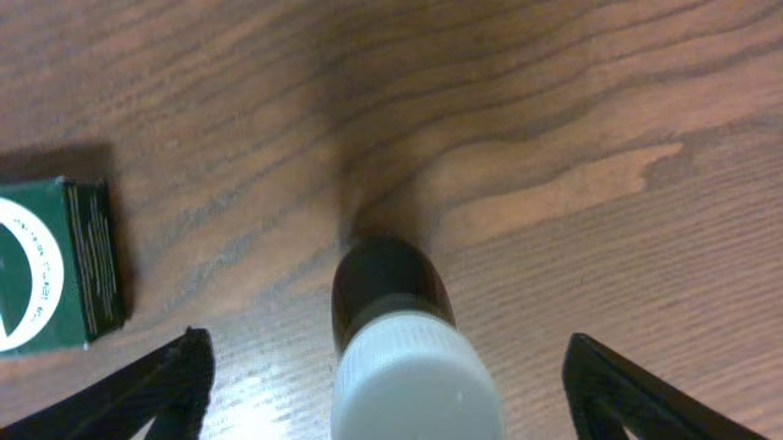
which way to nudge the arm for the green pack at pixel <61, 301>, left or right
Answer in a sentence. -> With the gripper as reference, the green pack at pixel <61, 301> sits to the left.
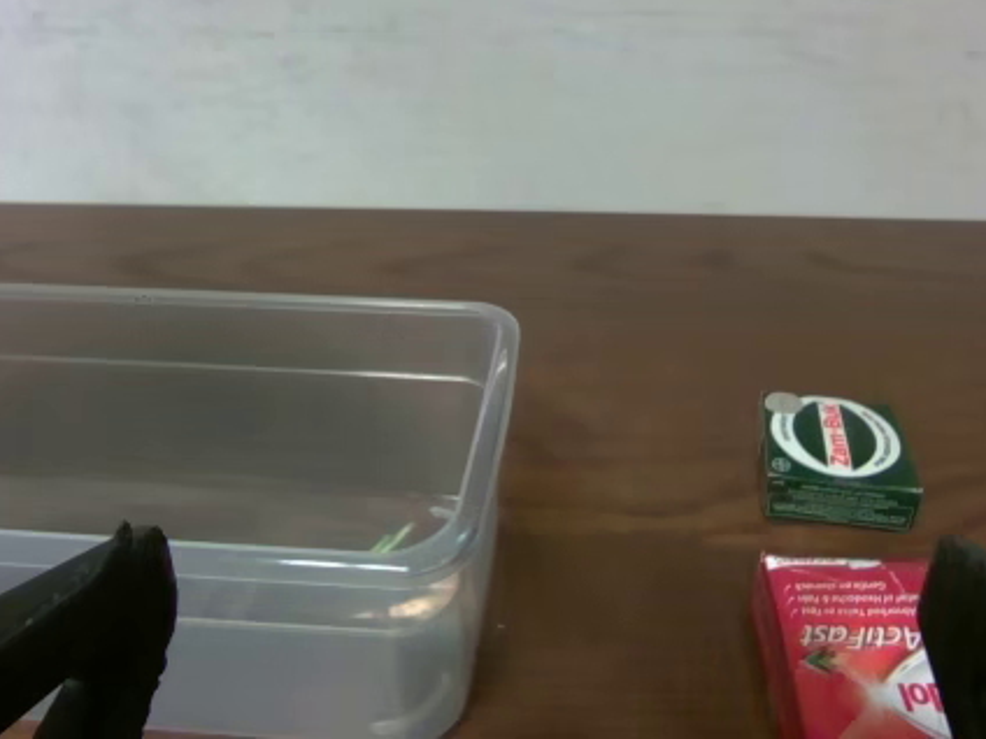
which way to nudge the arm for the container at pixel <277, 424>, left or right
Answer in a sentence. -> With the gripper as reference, the container at pixel <277, 424> sits to the left.
